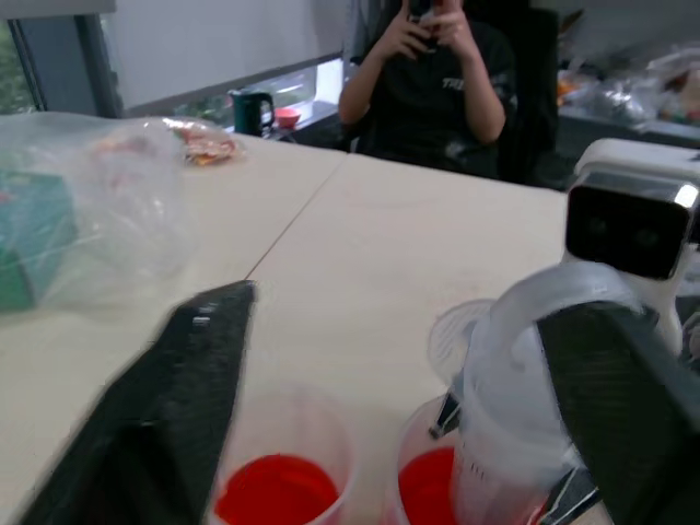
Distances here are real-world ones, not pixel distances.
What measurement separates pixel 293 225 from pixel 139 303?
196mm

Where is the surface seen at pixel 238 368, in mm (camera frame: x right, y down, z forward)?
(-21, 20, 84)

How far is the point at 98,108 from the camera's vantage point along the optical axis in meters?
0.924

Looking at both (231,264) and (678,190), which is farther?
(231,264)

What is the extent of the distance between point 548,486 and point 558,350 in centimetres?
6.5

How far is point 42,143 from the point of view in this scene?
0.420 m

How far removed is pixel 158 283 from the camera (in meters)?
0.395

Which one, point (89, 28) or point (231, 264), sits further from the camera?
point (89, 28)

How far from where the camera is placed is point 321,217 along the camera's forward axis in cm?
53.6

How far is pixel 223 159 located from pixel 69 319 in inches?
14.12

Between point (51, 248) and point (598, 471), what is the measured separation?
0.417 meters

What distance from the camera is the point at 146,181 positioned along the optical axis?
1.456 feet

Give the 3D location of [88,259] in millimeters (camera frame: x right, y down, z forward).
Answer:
(-234, -3, 392)

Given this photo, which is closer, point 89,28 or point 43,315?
point 43,315

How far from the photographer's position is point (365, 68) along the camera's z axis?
1069 mm

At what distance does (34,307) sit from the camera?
35.5cm

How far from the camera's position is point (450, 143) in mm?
1075

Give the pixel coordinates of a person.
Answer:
(426, 77)
